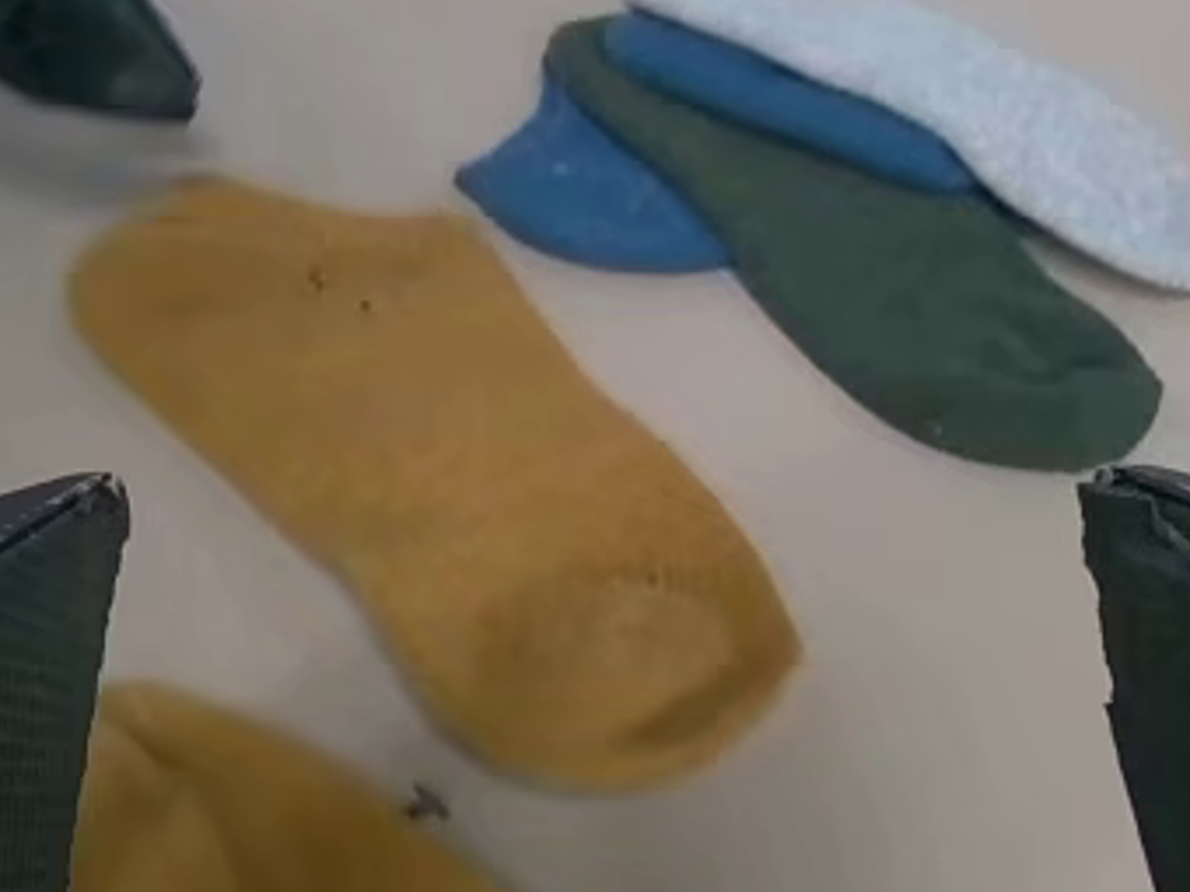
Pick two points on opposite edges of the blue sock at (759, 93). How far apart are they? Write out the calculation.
True size ≈ 10.1 cm
Edges: (606, 34), (972, 176)
Apparent size = sqrt((972 - 606)^2 + (176 - 34)^2) = 393 px
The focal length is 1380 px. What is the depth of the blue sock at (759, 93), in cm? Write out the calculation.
Depth = focal length * true size / apparent size = 1380 * 10.1 / 393 = 35.5 cm
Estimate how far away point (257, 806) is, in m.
0.203
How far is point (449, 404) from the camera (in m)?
0.281
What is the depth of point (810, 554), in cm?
27.2
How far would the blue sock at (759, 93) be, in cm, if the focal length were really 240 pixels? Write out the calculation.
Depth = focal length * true size / apparent size = 240 * 10.1 / 393 = 6.2 cm
